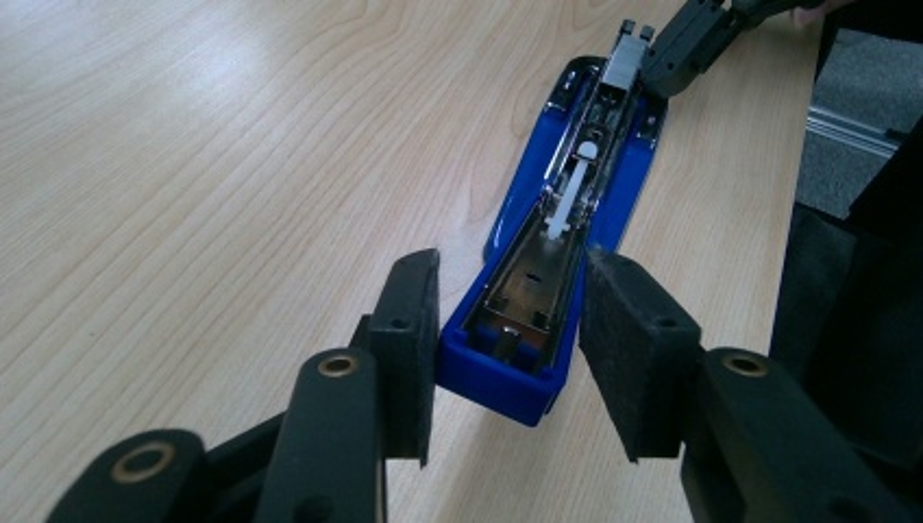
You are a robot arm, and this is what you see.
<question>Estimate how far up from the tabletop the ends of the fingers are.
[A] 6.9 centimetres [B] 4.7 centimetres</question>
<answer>[A] 6.9 centimetres</answer>
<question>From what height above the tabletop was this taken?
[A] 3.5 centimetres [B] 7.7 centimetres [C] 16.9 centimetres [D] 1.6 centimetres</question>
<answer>[C] 16.9 centimetres</answer>
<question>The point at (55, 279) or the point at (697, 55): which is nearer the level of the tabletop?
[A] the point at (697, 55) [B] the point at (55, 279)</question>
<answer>[B] the point at (55, 279)</answer>
